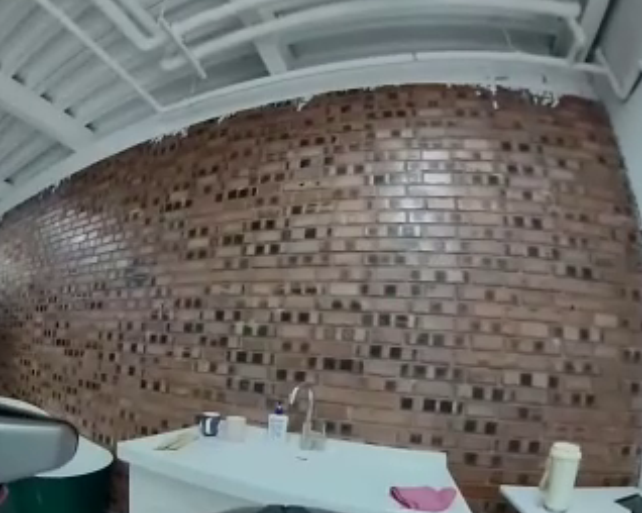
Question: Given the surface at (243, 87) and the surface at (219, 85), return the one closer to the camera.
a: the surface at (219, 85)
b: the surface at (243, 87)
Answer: b

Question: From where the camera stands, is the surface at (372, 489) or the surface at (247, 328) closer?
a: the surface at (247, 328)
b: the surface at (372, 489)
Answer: b

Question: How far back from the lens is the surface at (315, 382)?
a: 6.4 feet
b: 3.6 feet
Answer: b

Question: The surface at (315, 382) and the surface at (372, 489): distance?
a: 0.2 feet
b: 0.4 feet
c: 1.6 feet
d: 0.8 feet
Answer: c

